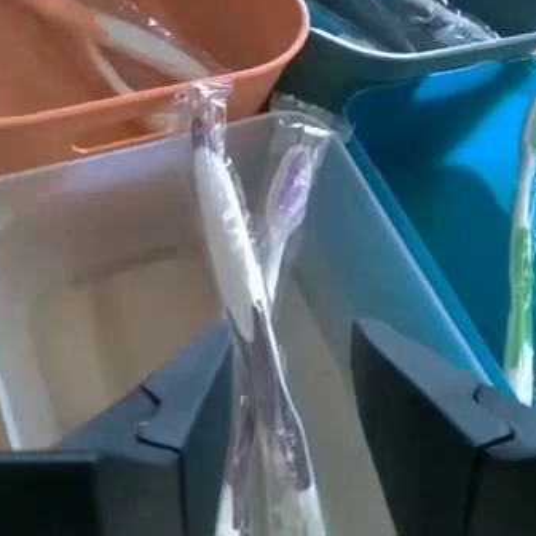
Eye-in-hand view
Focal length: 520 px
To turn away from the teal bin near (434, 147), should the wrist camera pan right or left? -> Left.
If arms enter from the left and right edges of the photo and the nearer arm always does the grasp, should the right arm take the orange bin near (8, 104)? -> No.
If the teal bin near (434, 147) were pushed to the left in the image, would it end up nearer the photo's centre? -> Yes.
